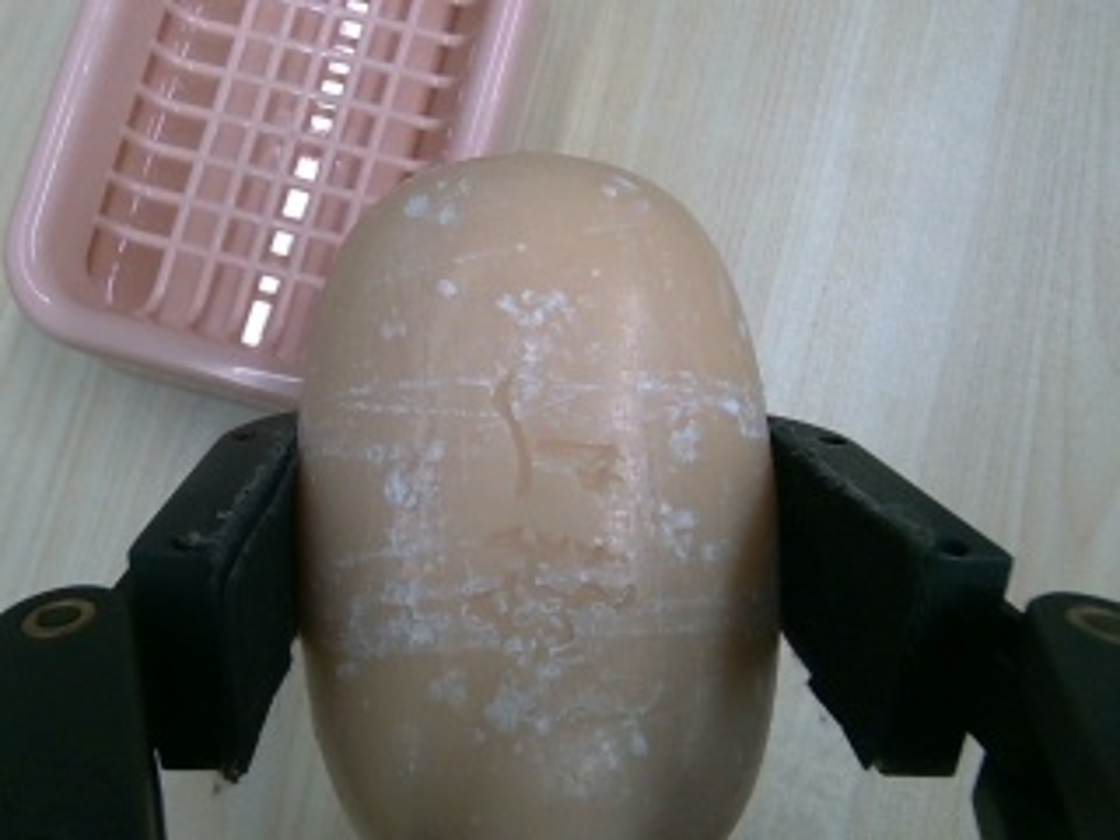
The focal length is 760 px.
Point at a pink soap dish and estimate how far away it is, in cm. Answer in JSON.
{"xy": [250, 183], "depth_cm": 16.3}
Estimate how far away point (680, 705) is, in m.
0.074
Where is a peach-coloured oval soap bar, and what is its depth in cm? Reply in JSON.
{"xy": [533, 509], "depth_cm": 7.3}
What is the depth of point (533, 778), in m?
0.071
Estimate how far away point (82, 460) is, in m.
0.170
